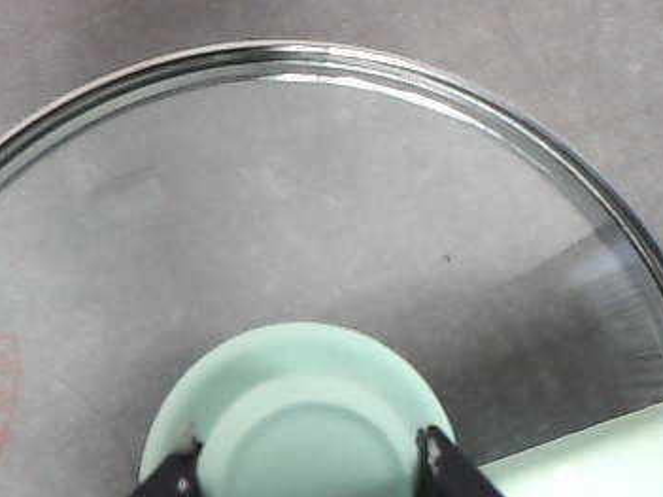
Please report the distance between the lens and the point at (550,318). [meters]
I'd say 0.375 m.
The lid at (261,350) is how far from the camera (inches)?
Somewhere near 4.6 in.
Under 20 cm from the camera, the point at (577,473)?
no
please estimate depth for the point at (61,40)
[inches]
It's roughly 15.4 in from the lens.
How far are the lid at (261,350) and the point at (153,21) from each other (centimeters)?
approx 31.2 cm
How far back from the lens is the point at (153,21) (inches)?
Maybe 15.6 in.
